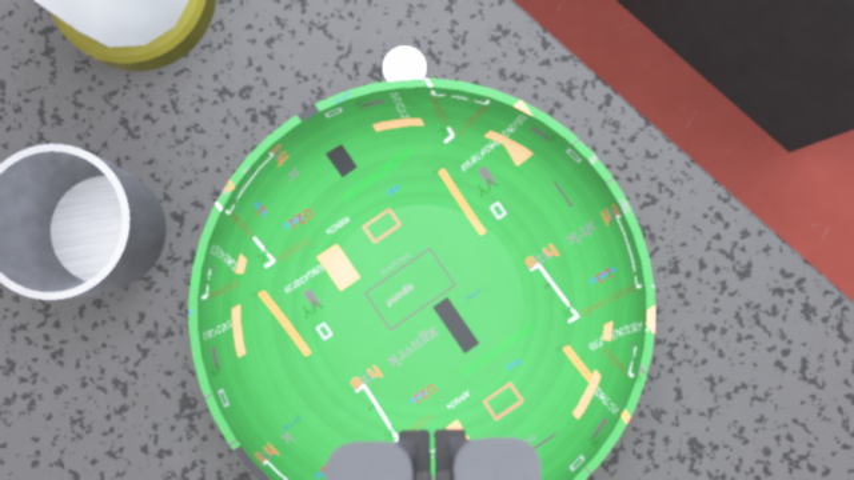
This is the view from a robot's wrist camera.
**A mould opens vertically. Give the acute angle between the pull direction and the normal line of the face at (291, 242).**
34 deg.

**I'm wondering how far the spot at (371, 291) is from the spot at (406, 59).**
13.3 cm.

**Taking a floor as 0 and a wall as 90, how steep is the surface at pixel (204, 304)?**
83 deg.

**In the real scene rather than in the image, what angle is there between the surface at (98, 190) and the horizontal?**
0 deg.

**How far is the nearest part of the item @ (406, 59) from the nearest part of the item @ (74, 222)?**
14.5 cm.

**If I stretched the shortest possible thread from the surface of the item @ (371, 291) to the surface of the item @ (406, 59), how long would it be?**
3.5 cm.

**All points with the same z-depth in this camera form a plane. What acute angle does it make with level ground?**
3 deg.

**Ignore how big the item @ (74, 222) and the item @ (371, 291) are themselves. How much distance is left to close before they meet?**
3.4 cm.

